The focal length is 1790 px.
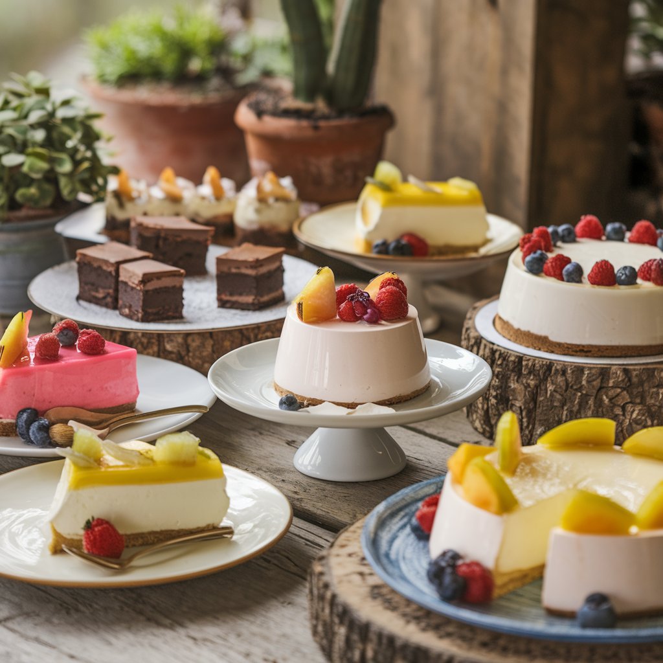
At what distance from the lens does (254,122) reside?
5.73 metres

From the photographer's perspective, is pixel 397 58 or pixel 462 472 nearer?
pixel 462 472

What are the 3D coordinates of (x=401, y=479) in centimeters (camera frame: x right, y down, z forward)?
(14, 28, 345)

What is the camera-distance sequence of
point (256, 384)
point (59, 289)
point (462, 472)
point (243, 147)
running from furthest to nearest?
1. point (243, 147)
2. point (59, 289)
3. point (256, 384)
4. point (462, 472)

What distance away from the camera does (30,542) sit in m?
2.81

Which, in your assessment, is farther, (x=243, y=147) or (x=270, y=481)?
(x=243, y=147)

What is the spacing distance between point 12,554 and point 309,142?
122 inches

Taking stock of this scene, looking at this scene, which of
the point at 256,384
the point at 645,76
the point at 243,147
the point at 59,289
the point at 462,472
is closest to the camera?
the point at 462,472

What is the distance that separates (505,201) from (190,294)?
149cm

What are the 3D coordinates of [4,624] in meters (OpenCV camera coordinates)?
(-0.48, 0.43, 2.66)

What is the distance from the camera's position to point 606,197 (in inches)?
227

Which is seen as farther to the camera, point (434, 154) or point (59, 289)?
point (434, 154)

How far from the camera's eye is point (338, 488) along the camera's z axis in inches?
133

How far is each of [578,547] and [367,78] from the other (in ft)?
12.3

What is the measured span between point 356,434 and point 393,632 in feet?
4.02

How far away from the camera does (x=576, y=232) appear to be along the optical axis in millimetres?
4175

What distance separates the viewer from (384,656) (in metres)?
2.26

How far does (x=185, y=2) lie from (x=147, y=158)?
2821mm

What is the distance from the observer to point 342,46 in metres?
5.77

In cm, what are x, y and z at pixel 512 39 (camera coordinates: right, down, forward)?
(54, -88, 539)

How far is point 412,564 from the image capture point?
2.49 metres

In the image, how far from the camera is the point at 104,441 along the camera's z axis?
9.11ft

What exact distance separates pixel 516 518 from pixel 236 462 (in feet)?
4.21
